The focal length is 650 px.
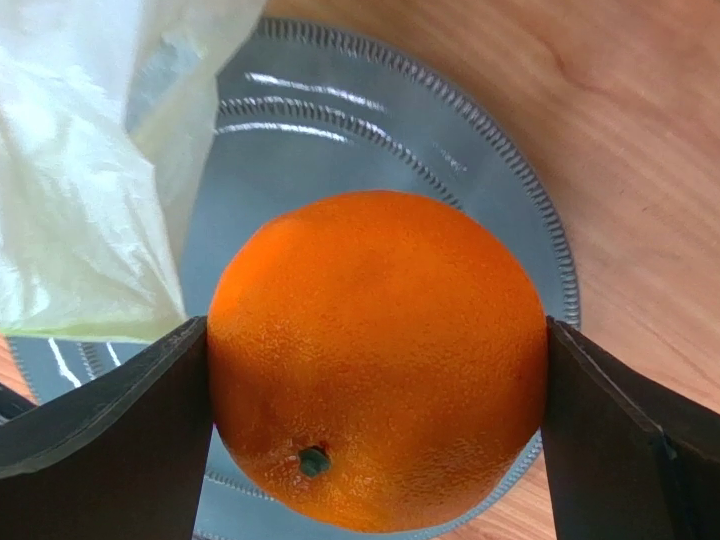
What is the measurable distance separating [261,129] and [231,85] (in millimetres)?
18

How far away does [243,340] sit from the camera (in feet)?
0.402

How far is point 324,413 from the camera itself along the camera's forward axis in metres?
0.117

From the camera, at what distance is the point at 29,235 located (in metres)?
0.135

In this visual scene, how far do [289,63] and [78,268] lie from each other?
0.342ft

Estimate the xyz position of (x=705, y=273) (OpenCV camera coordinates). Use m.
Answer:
(0.126, 0.001, 0.231)

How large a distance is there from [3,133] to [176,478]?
0.246ft

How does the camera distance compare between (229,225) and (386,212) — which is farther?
(229,225)

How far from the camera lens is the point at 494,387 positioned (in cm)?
12.1

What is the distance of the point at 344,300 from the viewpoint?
11.9 cm

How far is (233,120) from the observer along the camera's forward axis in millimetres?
225

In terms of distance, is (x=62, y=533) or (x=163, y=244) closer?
(x=62, y=533)

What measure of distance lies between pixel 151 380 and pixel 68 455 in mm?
29

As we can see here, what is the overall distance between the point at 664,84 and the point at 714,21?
23 millimetres

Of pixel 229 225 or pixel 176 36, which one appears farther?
pixel 229 225

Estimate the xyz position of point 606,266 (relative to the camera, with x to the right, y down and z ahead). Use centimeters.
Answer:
(9.1, -0.1, 23.5)

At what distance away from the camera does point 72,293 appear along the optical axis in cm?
14.3

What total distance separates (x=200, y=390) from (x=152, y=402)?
1.10 inches

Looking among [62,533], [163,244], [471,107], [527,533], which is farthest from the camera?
[527,533]

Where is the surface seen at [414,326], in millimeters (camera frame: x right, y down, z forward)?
(10, 10, 118)

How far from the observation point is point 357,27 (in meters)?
0.216

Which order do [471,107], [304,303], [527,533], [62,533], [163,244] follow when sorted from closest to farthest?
[62,533]
[304,303]
[163,244]
[471,107]
[527,533]

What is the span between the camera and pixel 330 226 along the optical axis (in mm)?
127
